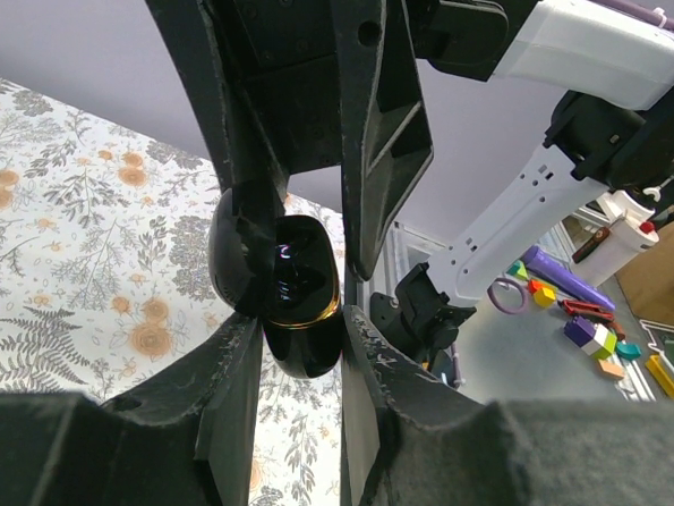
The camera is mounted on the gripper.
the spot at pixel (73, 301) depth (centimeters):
51
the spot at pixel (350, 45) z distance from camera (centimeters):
16
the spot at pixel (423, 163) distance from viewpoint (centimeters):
20
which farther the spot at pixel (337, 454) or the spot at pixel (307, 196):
spot at pixel (307, 196)
